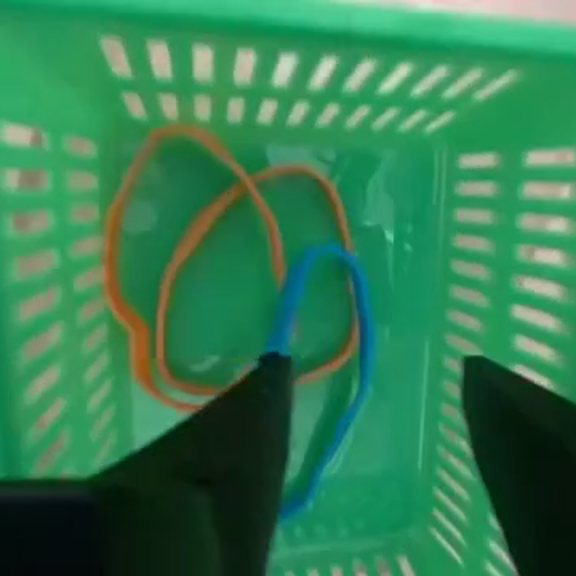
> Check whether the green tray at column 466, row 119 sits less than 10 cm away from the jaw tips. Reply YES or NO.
YES.
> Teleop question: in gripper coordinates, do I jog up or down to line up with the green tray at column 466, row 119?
Up.
